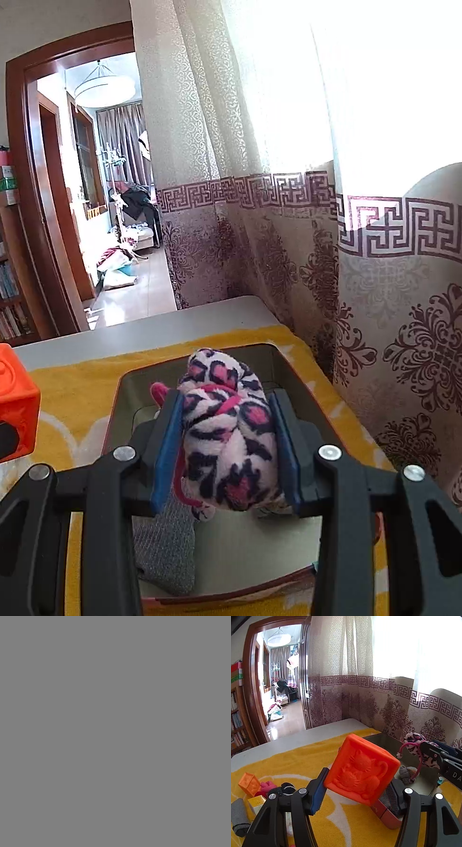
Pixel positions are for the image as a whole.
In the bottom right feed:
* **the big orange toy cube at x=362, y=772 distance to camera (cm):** 8
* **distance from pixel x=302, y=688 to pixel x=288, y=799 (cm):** 145
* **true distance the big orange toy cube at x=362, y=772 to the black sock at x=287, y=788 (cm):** 23
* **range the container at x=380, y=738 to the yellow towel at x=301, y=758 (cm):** 28
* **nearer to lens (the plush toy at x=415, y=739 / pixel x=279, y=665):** plush toy at x=415, y=739
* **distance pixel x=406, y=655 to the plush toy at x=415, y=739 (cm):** 35
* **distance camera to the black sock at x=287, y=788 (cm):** 21
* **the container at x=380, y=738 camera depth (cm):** 36
